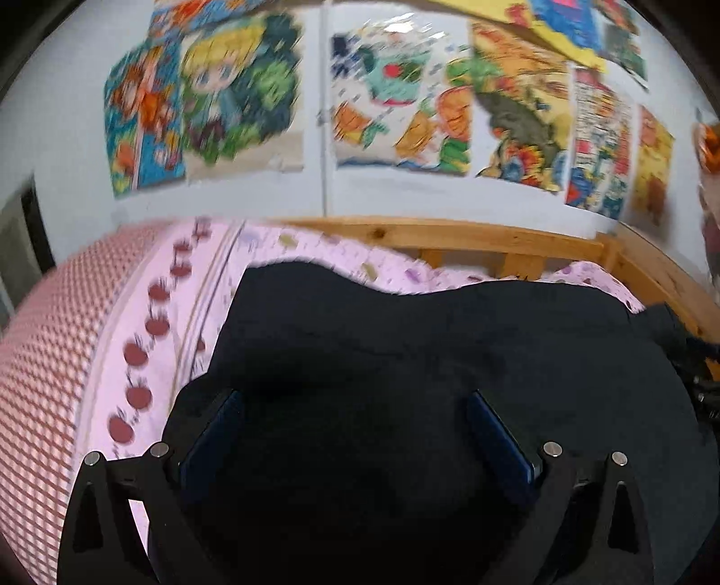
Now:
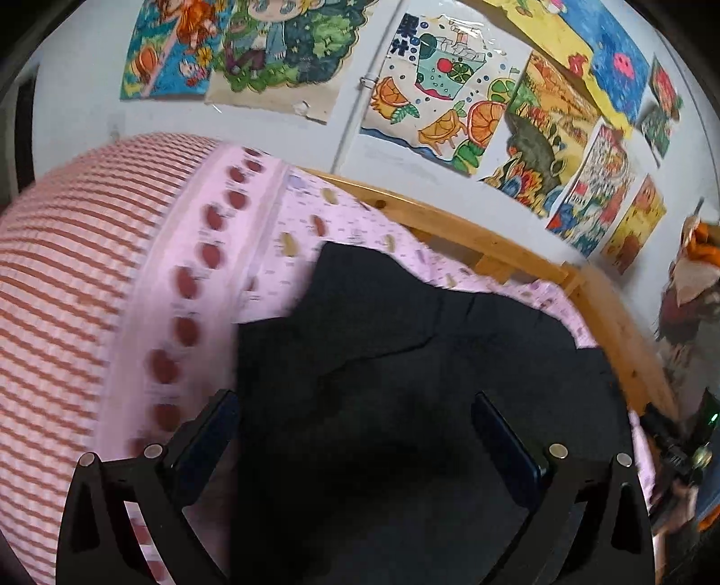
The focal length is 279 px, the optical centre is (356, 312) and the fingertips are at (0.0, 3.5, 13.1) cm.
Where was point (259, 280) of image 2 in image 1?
[205, 339]
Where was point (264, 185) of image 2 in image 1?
[212, 251]
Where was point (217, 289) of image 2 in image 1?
[166, 354]
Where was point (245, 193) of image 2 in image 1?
[191, 264]
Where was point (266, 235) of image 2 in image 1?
[217, 296]
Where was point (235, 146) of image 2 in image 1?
[188, 222]
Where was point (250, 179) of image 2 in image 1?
[196, 250]
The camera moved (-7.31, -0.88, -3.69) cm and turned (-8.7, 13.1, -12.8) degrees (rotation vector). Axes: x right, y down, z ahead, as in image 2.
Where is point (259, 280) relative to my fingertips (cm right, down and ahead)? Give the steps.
In image 1: (205, 339)
Lens distortion: too large to triangulate
Depth ≈ 17.9 cm
Right of the camera ≈ -6.5 cm
Down from the camera ≈ -2.2 cm
Offset = (right, down, depth) - fingertips = (-6.5, -2.2, 17.9) - (0.0, 3.5, 13.1) = (-6.5, -5.7, 4.8) cm
Would closing now pinch that exact spot? no
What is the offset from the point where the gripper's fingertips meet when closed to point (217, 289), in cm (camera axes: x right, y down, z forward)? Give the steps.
In image 1: (166, 354)
Lens distortion: too large to triangulate
Depth ≈ 15.5 cm
Right of the camera ≈ -8.5 cm
Down from the camera ≈ -1.4 cm
Offset = (right, down, depth) - fingertips = (-8.5, -1.4, 15.5) - (0.0, 3.5, 13.1) = (-8.5, -4.9, 2.4) cm
Would closing now pinch that exact spot? no
